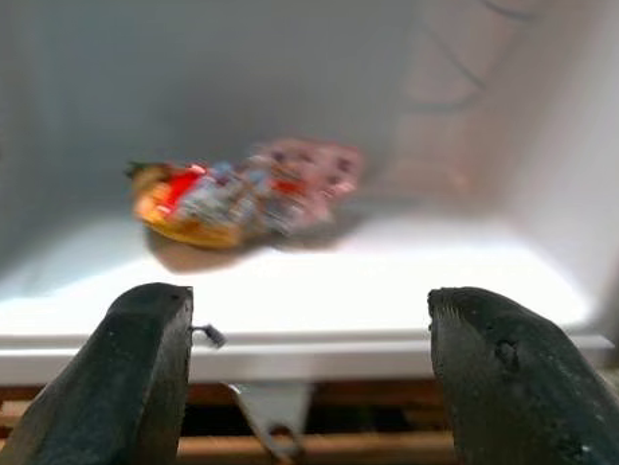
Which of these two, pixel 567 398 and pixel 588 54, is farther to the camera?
pixel 588 54

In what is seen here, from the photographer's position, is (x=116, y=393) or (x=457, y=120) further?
(x=457, y=120)

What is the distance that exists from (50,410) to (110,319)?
0.059 feet

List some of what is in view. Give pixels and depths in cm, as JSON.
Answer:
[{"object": "snack packet", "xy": [238, 191], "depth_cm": 30.5}]

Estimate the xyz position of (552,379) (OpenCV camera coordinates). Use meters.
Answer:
(0.029, 0.017, 0.066)

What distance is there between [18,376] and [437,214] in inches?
11.02

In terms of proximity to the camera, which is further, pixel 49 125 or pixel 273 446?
pixel 49 125

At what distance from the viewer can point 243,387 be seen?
276 millimetres

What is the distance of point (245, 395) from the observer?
0.275 m

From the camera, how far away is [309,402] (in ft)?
0.931

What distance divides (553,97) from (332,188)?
0.142 m

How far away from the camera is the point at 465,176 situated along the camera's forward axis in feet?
1.381

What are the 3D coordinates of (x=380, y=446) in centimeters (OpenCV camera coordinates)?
(3.5, 10.6, 26.8)

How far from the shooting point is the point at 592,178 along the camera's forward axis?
30.8 cm

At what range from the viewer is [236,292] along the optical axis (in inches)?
11.68

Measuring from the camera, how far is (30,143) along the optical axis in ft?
1.208

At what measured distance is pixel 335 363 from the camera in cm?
28.0

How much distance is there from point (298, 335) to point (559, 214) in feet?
0.578
